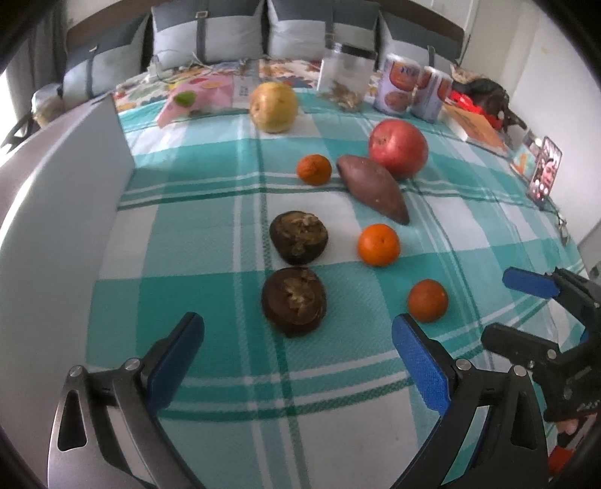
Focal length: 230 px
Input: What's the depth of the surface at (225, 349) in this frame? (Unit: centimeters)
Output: 12.9 centimeters
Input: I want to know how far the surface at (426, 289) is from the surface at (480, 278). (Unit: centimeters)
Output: 10.1 centimeters
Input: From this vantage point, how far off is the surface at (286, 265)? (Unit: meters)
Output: 0.165 meters
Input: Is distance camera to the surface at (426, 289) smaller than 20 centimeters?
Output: yep
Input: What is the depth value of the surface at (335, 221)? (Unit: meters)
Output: 0.192 meters
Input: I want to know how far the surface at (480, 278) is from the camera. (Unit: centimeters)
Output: 17.6 centimeters
